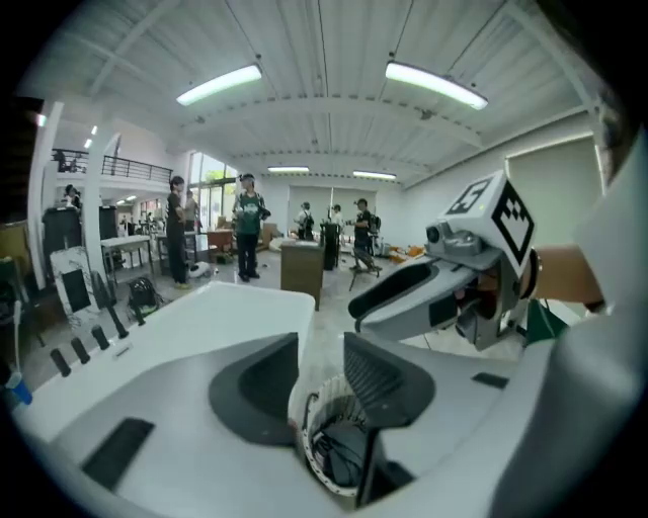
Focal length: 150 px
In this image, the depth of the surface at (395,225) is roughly 5.16 m.
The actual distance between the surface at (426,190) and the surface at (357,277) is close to 3.41 m.
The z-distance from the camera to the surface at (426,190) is 3.76 m.
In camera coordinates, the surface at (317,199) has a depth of 4.97 m.
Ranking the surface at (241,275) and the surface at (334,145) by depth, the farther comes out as the surface at (334,145).
